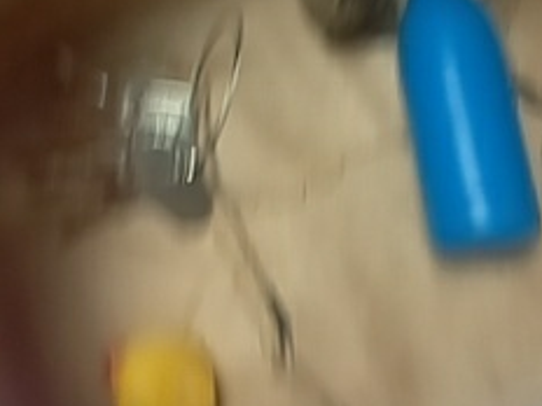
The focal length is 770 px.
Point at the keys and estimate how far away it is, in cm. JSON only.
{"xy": [164, 117], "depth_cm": 25.1}
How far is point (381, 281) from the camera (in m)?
0.238
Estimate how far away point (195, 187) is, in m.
0.247
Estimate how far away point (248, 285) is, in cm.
24.0
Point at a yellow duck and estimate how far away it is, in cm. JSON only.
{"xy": [164, 395], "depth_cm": 21.8}
